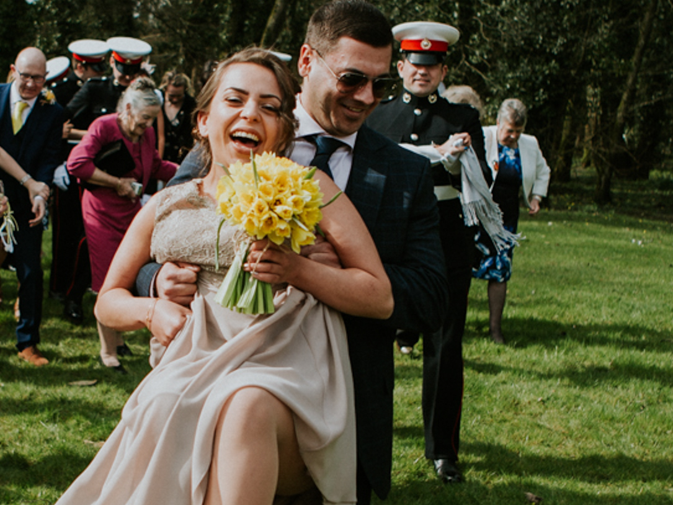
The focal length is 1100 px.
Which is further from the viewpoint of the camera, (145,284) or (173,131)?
(173,131)

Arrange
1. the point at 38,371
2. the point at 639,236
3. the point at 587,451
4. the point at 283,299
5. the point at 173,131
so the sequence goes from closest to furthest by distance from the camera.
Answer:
the point at 283,299 → the point at 587,451 → the point at 38,371 → the point at 173,131 → the point at 639,236

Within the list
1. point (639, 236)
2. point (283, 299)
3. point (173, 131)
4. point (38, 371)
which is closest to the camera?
point (283, 299)

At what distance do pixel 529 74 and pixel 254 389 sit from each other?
23714 mm

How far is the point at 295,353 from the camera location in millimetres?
3008

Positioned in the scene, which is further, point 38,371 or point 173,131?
point 173,131

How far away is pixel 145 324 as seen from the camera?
3199 mm

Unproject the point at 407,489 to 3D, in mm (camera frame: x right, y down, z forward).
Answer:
(418, 1432, 6680)

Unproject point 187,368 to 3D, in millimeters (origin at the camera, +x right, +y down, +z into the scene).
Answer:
(-413, 322, 2998)

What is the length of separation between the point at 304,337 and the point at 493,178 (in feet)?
25.6

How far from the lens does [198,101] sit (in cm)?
346

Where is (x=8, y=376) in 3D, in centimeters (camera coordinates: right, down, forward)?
(-272, 103, 884)

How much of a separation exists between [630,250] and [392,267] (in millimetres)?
16759

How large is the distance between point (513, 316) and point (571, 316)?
70cm

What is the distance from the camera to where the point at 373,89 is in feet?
11.1

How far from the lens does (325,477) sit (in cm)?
296

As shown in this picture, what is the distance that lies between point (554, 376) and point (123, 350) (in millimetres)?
3813

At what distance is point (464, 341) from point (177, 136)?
3894 millimetres

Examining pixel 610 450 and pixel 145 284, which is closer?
pixel 145 284

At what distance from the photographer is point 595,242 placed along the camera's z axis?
20093 millimetres

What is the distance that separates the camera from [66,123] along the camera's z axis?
11.4m

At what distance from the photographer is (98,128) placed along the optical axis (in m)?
9.85

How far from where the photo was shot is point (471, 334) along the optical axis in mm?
11352
